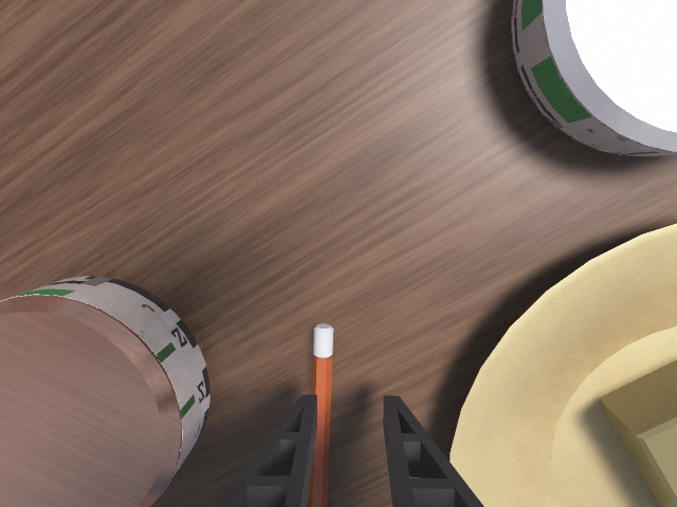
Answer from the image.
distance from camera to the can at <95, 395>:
141 mm
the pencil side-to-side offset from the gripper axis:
Left: 10 mm
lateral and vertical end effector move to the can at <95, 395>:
Left: 79 mm, up: 8 mm
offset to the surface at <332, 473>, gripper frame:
Left: 7 mm, down: 41 mm, forward: 23 mm
